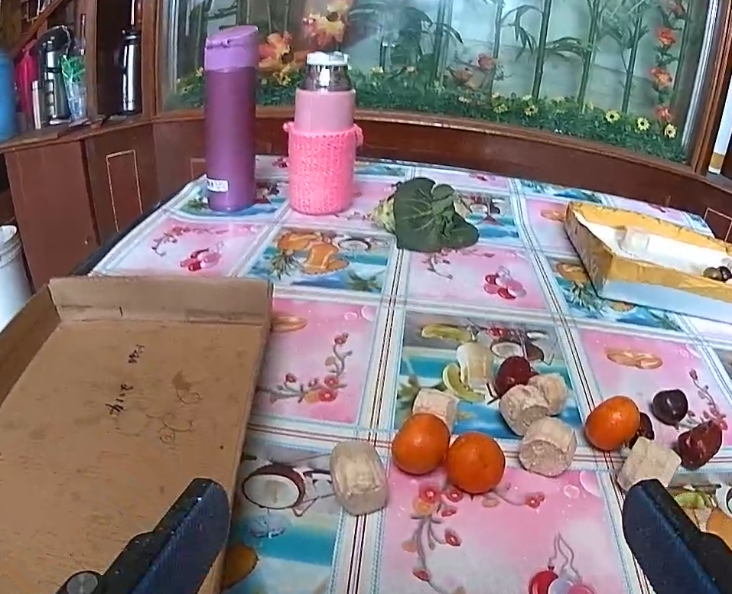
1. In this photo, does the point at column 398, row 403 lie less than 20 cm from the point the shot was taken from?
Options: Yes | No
No
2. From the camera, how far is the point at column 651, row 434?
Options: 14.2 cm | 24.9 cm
24.9 cm
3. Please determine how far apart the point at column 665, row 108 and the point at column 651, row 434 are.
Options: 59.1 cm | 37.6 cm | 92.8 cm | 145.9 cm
145.9 cm
